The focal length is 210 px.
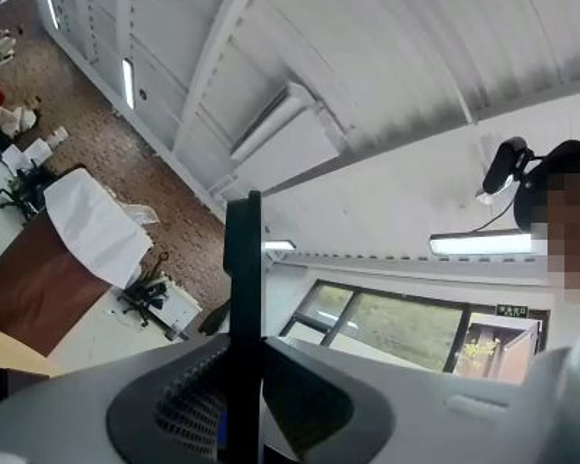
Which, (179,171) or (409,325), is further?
(179,171)

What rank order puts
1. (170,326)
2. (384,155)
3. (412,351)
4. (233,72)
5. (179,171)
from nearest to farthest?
(384,155), (233,72), (412,351), (170,326), (179,171)

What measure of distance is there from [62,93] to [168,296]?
475.7cm

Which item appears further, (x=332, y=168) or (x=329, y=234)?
(x=329, y=234)

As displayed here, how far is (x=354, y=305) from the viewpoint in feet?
10.875

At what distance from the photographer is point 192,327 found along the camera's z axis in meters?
3.699

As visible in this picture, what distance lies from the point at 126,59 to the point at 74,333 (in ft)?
11.632

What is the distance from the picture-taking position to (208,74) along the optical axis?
81.97 inches

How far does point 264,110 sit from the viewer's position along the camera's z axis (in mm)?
1938

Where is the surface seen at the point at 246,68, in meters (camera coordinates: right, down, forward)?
(-0.387, -1.745, 1.910)

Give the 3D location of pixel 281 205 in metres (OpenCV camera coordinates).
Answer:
(-0.134, -0.449, 3.549)

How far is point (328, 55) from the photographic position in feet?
4.836

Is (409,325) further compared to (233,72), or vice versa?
(409,325)

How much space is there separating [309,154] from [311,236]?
1.916 metres

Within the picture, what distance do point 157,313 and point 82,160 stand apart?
10.608 ft

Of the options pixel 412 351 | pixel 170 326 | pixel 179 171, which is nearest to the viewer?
pixel 412 351

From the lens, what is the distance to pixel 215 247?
4343 millimetres

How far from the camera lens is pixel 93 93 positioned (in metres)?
2.787

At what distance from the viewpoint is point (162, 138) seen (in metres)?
3.824

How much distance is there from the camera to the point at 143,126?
3.509 meters

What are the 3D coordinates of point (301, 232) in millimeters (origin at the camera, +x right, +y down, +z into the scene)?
(203, -1, 3818)

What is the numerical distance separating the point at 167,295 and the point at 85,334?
1.712 meters

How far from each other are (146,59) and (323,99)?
2.964 m
